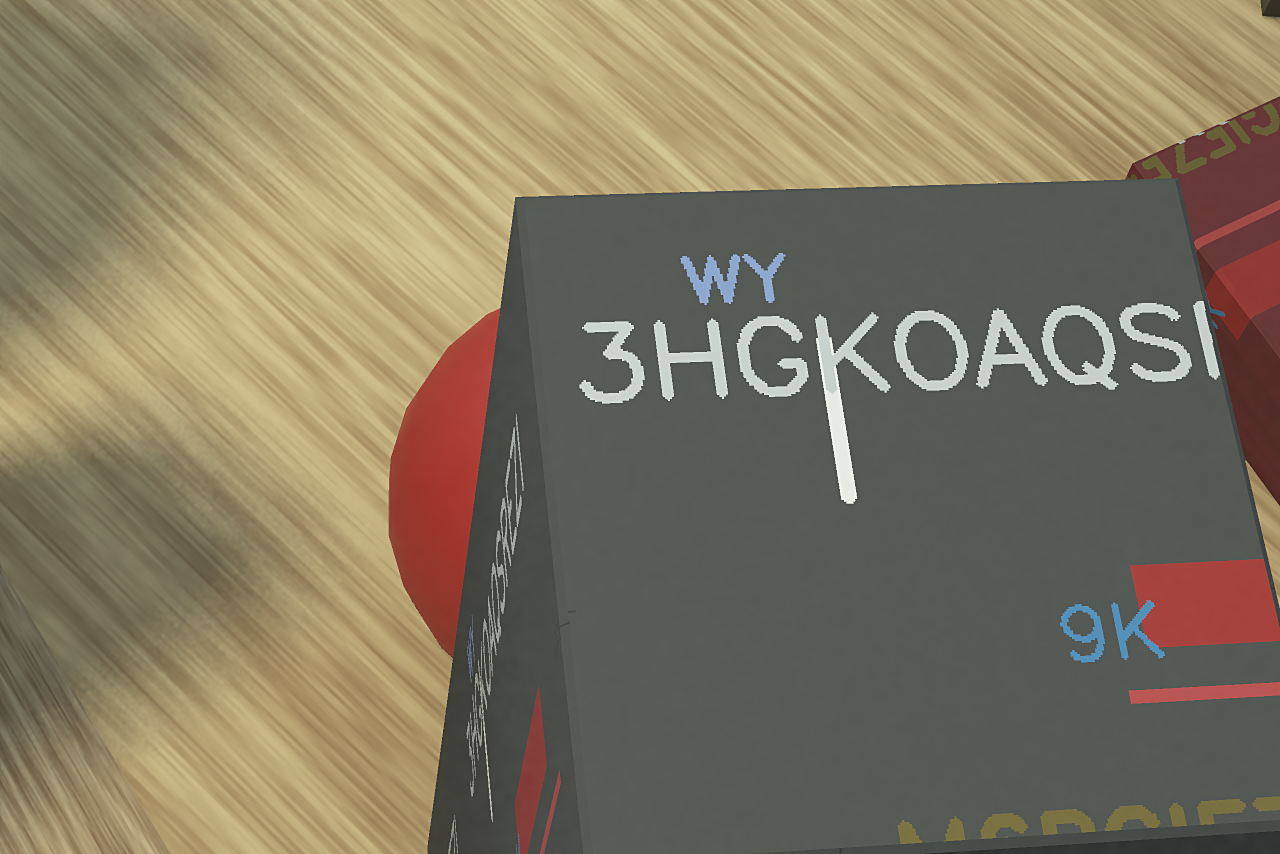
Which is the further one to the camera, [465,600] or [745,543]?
[465,600]

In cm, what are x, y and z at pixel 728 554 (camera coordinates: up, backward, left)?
(-1.2, -27.5, -0.9)

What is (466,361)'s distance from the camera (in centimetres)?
44.0

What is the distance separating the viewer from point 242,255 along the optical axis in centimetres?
50.9

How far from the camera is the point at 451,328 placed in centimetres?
50.7

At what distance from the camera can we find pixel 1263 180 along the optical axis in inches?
19.87

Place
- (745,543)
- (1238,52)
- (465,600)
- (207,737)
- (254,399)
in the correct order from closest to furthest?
(745,543) → (465,600) → (207,737) → (254,399) → (1238,52)

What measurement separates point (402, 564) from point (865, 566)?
7.10 inches

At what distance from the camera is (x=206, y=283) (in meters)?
0.505

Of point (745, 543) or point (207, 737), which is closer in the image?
point (745, 543)

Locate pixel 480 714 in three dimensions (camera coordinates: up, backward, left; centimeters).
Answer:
(-3.6, -35.6, 2.0)

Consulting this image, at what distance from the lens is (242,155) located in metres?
0.519

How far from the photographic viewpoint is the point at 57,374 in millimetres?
493

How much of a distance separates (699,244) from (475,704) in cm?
9.3

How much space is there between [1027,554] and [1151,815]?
0.029 metres

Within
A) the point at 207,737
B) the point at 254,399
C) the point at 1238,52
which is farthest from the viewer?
the point at 1238,52

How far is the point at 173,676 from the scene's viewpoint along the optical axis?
46.9cm

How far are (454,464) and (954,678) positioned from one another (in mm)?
171

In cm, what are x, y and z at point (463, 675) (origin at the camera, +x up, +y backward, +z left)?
(-3.3, -37.8, 2.3)

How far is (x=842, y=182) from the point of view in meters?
0.531

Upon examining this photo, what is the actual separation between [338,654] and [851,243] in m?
0.202

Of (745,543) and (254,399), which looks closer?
(745,543)

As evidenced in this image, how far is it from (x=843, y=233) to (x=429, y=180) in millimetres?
236
